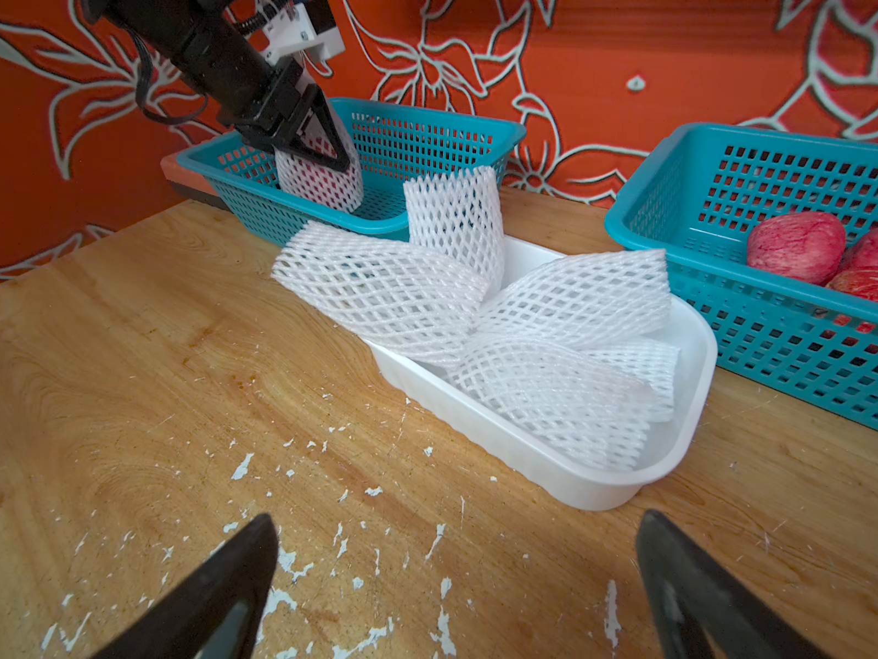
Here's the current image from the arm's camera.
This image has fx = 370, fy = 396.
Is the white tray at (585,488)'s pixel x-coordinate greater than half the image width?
yes
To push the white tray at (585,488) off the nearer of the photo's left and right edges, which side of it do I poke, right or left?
left
